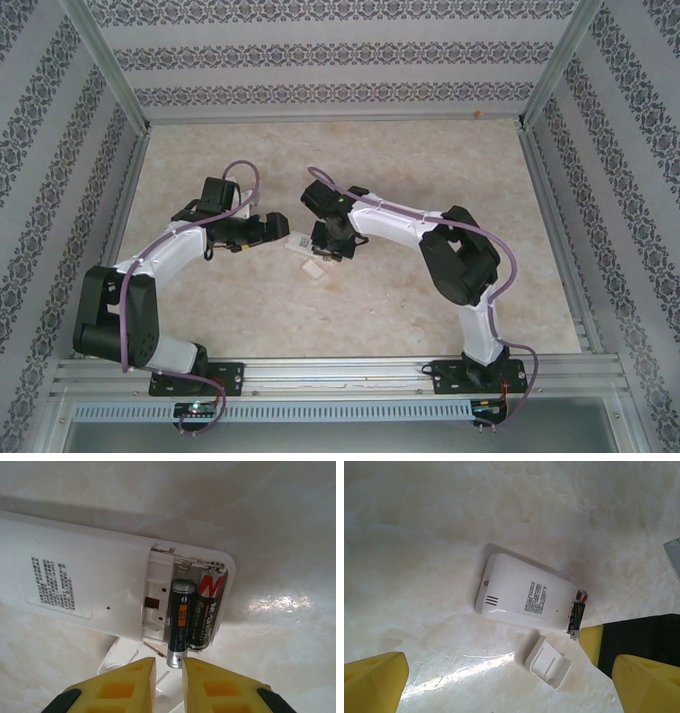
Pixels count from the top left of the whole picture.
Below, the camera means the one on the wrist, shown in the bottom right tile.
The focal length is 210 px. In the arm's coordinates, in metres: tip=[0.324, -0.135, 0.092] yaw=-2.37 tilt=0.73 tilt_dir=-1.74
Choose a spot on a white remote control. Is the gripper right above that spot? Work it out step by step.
White remote control: pixel (522, 594)
Going straight down, the gripper lands at: (449, 628)
Offset right in the image ~ 0.055 m
Offset up in the image ~ 0.025 m
Image right, in the arm's axes = (cos(yaw), sin(yaw)) = (cos(-2.37), sin(-2.37)) = (-0.717, -0.697)
Image up, in the arm's axes = (-sin(yaw), cos(yaw)) = (0.697, -0.717)
Move = offset right * image right + offset up * image up = 0.055 * (-0.717, -0.697) + 0.025 * (0.697, -0.717) = (-0.022, -0.056) m
Goal = tip + move = (0.324, -0.135) + (-0.022, -0.056) = (0.302, -0.191) m
Length of the move = sqrt((-0.022)**2 + (-0.056)**2) = 0.060 m
Lined up (within 0.02 m)? 0.060 >= 0.02, so no
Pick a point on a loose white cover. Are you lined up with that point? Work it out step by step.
Loose white cover: pixel (550, 661)
Going straight down, the gripper lands at: (449, 628)
Offset right in the image ~ 0.108 m
Offset up in the image ~ -0.051 m
Image right, in the arm's axes = (cos(yaw), sin(yaw)) = (cos(-2.37), sin(-2.37)) = (-0.717, -0.697)
Image up, in the arm's axes = (-sin(yaw), cos(yaw)) = (0.697, -0.717)
Move = offset right * image right + offset up * image up = 0.108 * (-0.717, -0.697) + (-0.051) * (0.697, -0.717) = (-0.113, -0.039) m
Goal = tip + move = (0.324, -0.135) + (-0.113, -0.039) = (0.211, -0.174) m
Length of the move = sqrt((-0.113)**2 + (-0.039)**2) = 0.120 m
Lined up (within 0.02 m)? 0.120 >= 0.02, so no
